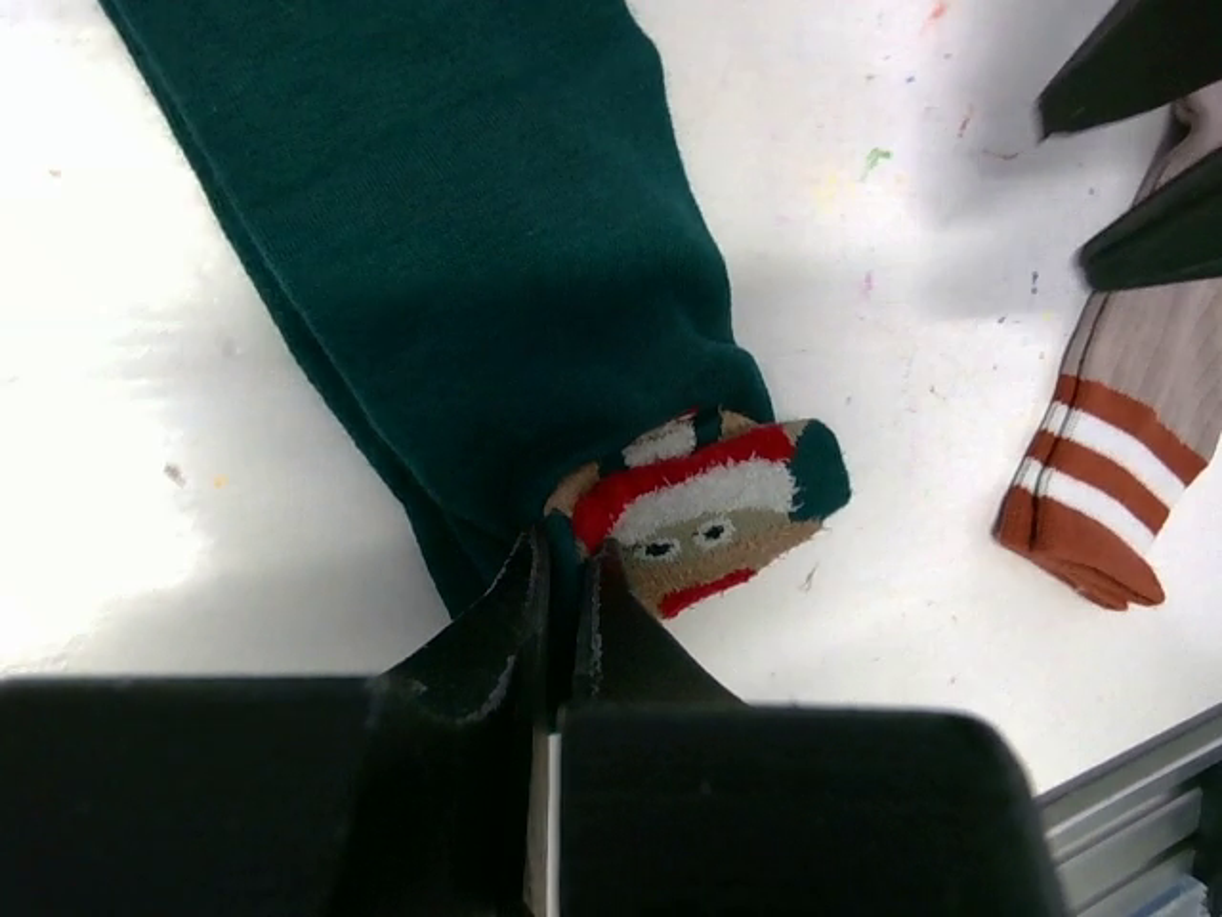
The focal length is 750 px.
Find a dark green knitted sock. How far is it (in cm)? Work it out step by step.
Pixel: (443, 180)
Edges: (272, 311), (664, 92)
Apparent size = √((664 − 272)² + (311 − 92)²) = 449 px
Physical size ≈ 8.9 cm
Distance from the camera = focal length × physical size ÷ apparent size = 750 × 8.9 ÷ 449 = 14.9 cm
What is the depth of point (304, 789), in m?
0.03
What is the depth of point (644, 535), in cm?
14.8
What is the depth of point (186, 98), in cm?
11.9
